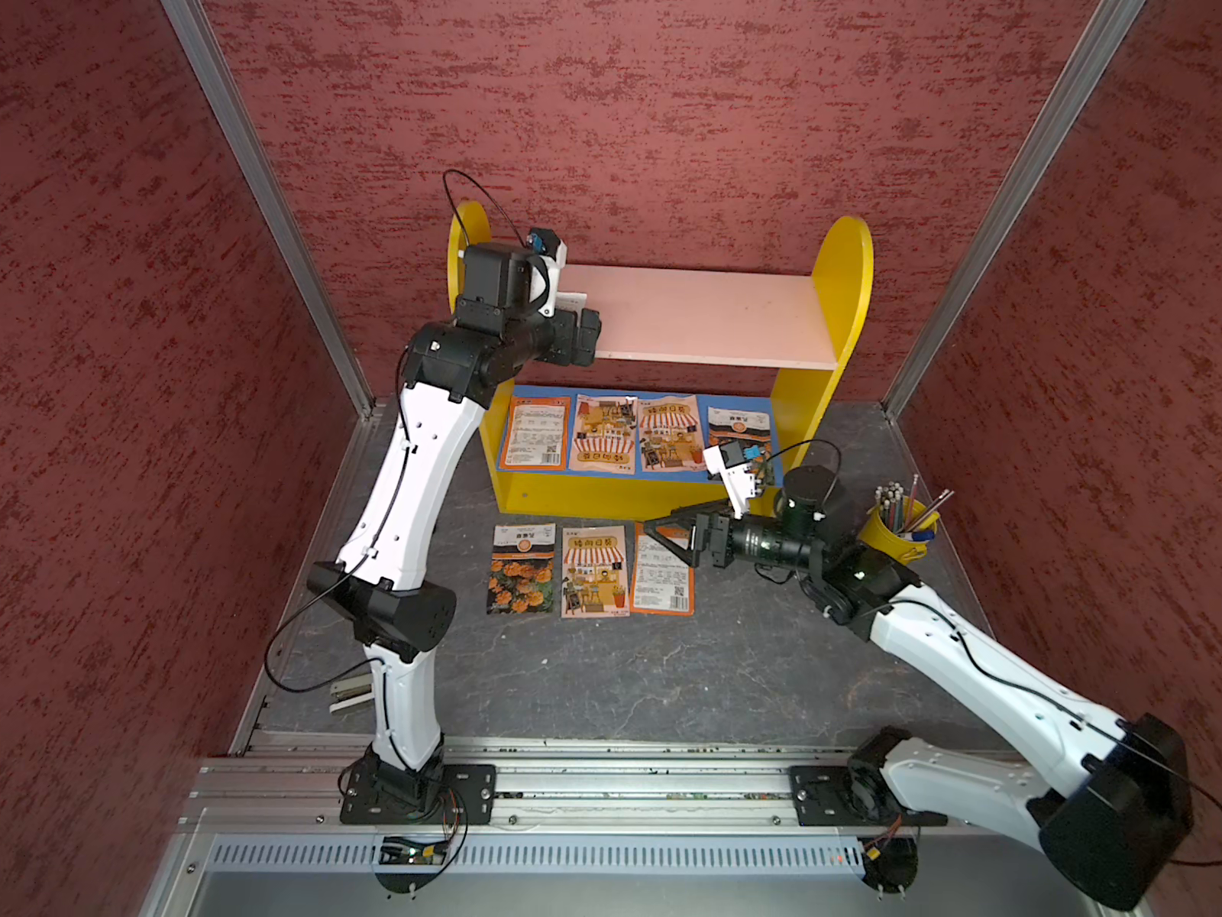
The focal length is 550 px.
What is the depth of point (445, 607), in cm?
54.7
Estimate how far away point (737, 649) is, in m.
0.89
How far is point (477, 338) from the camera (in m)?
0.51
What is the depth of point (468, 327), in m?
0.55
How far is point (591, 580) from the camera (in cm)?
96.1
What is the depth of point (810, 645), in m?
0.90
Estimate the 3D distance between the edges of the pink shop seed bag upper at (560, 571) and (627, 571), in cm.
11.8
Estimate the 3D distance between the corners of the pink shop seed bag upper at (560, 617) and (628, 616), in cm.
11.5
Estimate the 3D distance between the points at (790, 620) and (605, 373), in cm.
62.3
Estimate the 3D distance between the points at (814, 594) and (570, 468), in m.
0.47
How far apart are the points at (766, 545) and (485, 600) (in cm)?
51.7
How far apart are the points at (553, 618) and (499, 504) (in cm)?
23.6
